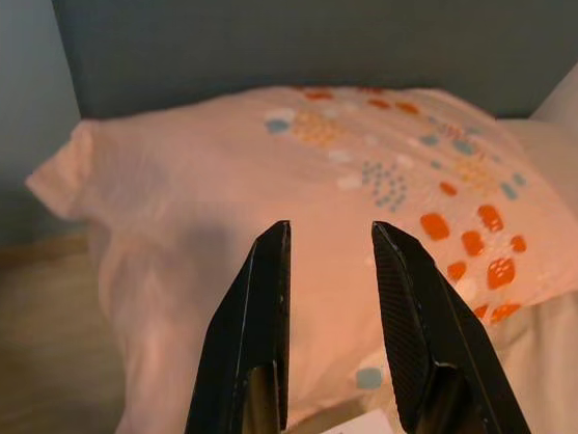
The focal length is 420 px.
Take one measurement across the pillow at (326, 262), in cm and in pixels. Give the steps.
True span ~ 35.2 cm
Edges: (263, 89), (372, 388)
Span in the image = sqrt((372 - 263)**2 + (388 - 89)**2) = 318 px
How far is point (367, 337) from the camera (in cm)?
37.8
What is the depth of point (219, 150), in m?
0.44
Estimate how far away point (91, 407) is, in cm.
80.1
